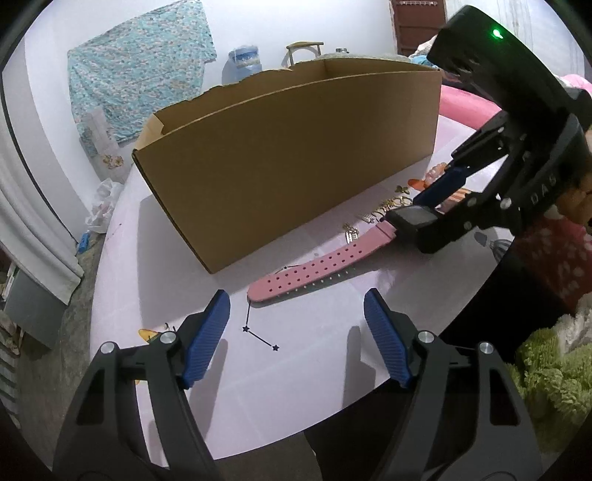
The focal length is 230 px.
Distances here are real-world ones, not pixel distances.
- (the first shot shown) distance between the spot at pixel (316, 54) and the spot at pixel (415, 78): 236.6 cm
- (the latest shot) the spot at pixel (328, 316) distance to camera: 13.6 cm
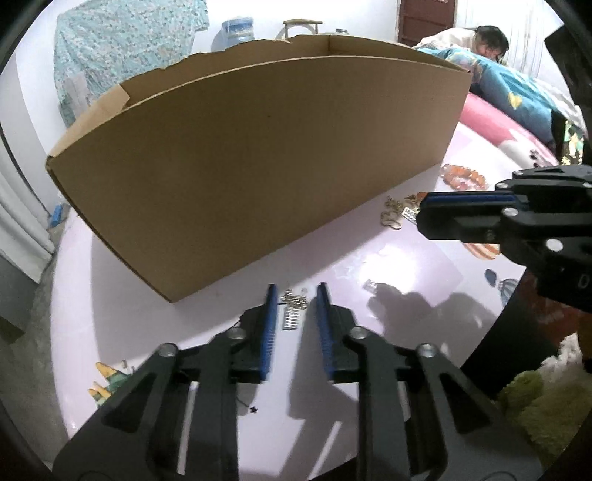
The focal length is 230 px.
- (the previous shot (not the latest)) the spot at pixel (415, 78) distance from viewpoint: 15.2 cm
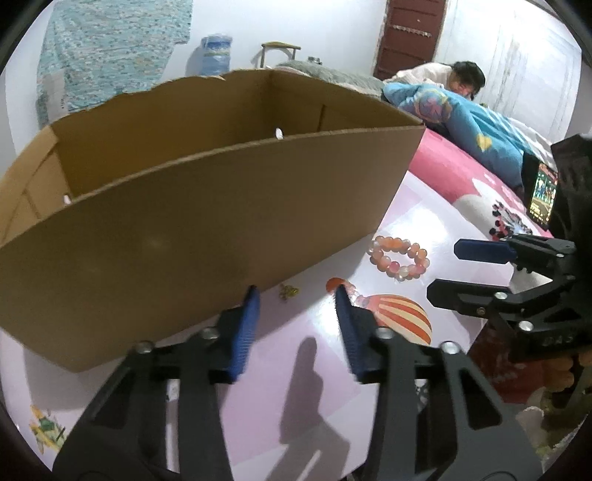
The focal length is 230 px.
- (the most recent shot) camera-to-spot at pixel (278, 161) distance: 7.9 cm
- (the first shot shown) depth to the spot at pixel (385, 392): 9.8 cm
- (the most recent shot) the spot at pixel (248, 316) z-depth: 9.2 cm
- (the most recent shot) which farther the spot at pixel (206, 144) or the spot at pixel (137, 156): The spot at pixel (206, 144)
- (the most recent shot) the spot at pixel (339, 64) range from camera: 210.0 cm
